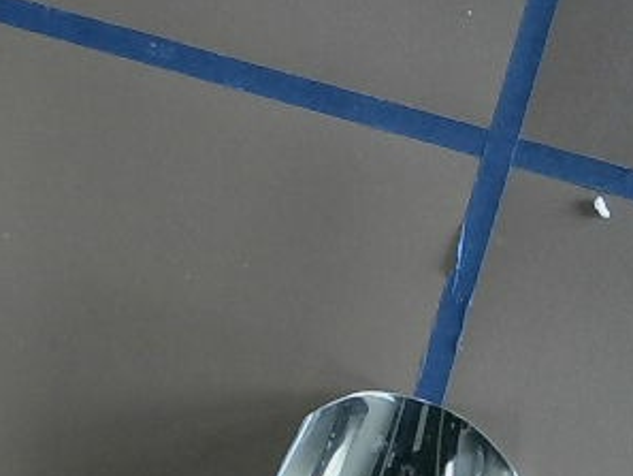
Query: Tell me if point (x=182, y=9) is nearer to the camera than 15 cm.
Result: no
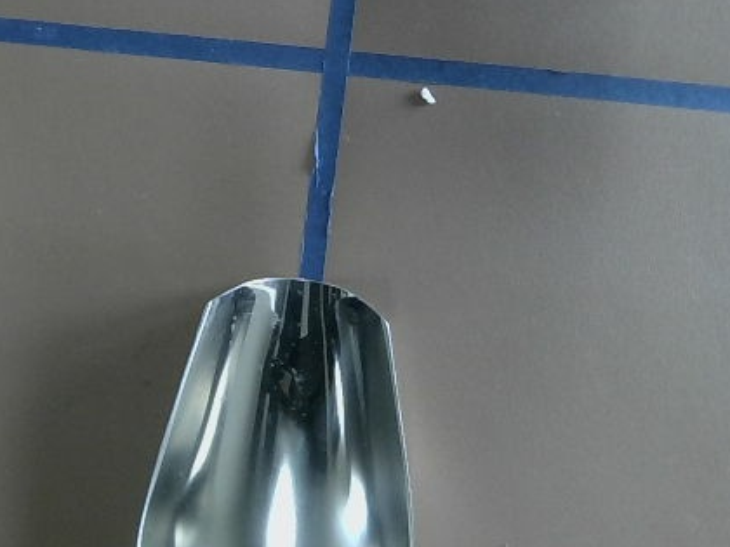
Query: Tell me if point (x=113, y=39) is nearer to the camera than 80 cm.
Result: yes
